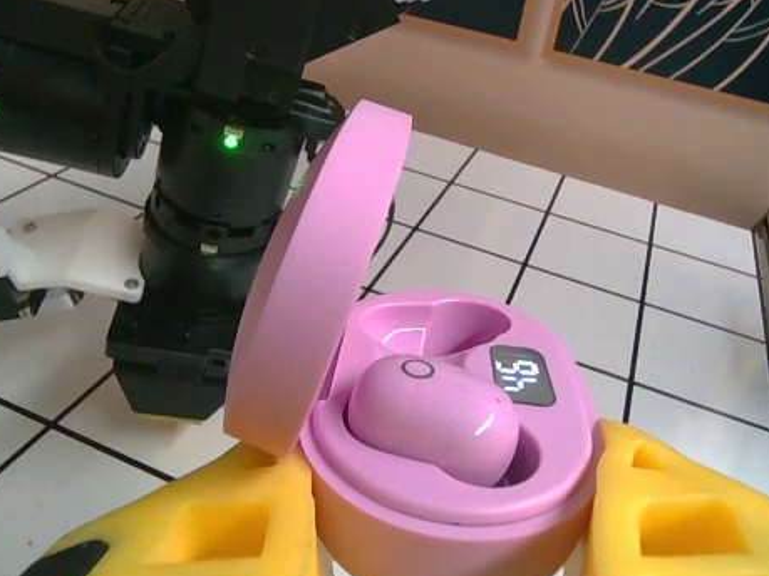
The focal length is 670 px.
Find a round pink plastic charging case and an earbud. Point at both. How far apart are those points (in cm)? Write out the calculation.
Round pink plastic charging case: pixel (438, 543), depth ≈ 7.3 cm
Earbud: pixel (416, 409), depth ≈ 8.1 cm
Difference across the image ≈ 1.3 cm
Depth difference = 8.1 − 7.3 = 0.8 cm
Straight-line distance = √(difference across the image² + depth difference²) = √(1.3² + 0.8²) = 1.5 cm
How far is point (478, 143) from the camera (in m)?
0.803
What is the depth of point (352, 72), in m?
0.819
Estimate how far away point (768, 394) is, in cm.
46.8
